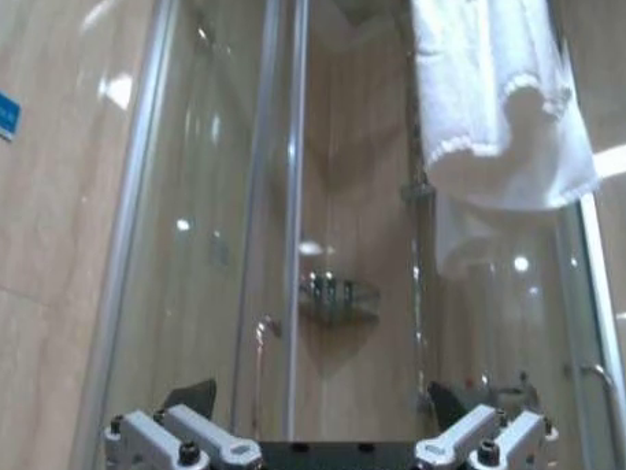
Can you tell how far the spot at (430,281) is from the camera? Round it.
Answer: 1.46 meters from the camera.
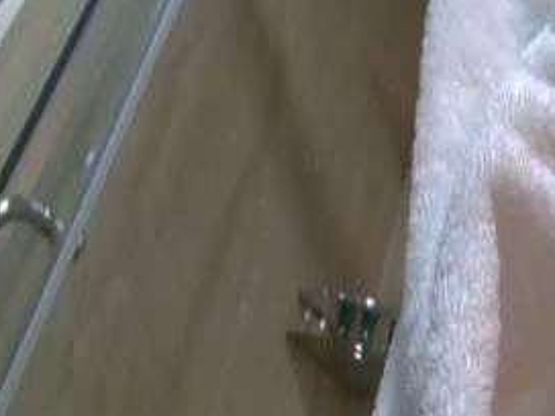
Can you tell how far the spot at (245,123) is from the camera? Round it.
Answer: 1.23 meters from the camera.
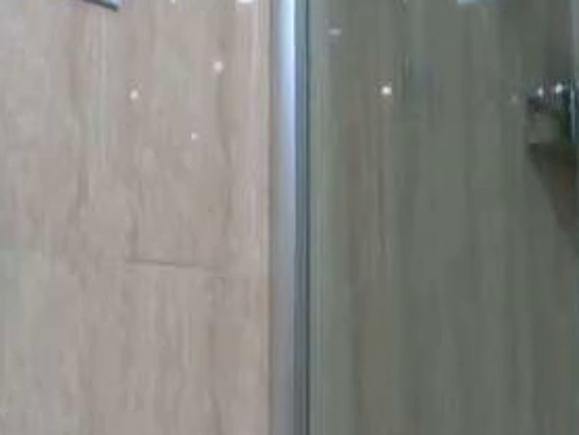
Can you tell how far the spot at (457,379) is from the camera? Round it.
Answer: 0.70 meters from the camera.
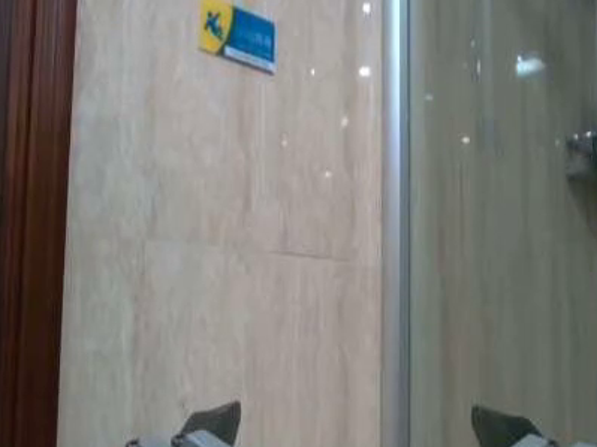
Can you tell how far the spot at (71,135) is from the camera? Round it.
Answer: 0.59 meters from the camera.
